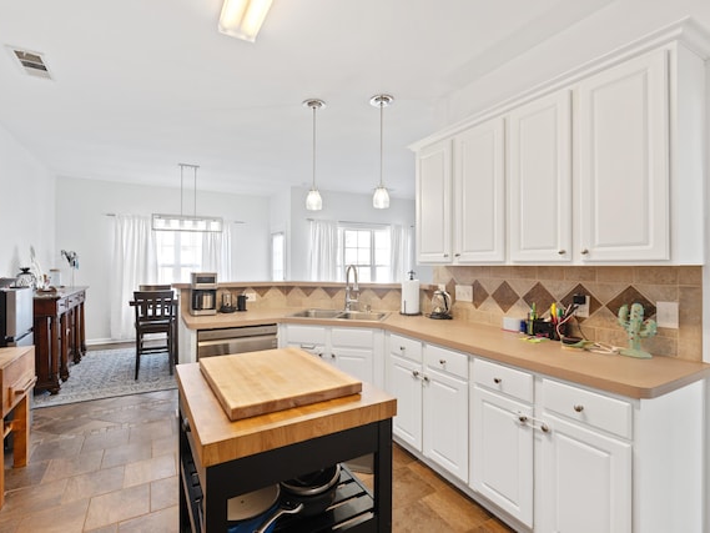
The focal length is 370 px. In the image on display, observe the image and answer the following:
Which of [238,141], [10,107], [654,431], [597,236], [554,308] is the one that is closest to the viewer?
[654,431]

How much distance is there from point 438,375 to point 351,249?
4905 mm

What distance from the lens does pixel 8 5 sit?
5.98 feet

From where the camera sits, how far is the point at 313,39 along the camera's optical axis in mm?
2175

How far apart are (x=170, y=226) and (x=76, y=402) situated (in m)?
2.61

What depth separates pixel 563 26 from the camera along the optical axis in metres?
2.11

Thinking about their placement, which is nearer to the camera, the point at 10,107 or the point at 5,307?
the point at 5,307

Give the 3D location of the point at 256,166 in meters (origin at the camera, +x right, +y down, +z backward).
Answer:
(-1.37, -1.38, -5.02)

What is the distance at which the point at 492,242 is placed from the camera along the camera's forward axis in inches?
90.1

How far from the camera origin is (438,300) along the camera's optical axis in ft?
9.60

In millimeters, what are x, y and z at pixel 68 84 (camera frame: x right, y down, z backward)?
(-2122, -1345, -2630)

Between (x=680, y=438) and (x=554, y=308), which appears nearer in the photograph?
(x=680, y=438)

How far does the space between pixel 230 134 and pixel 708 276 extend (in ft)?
12.5

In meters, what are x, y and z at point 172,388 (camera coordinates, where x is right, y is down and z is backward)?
(-1.93, 1.29, -3.82)

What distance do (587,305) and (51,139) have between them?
200 inches

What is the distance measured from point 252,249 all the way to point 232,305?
365 centimetres

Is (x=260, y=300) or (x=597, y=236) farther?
(x=260, y=300)

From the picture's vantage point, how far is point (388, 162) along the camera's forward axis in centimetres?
495

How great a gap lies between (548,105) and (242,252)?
5861 mm

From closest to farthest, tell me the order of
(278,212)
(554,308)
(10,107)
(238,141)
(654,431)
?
(654,431), (554,308), (10,107), (238,141), (278,212)

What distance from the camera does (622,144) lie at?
168 centimetres

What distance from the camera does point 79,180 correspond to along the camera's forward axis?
18.3ft

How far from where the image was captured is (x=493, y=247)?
7.48 ft
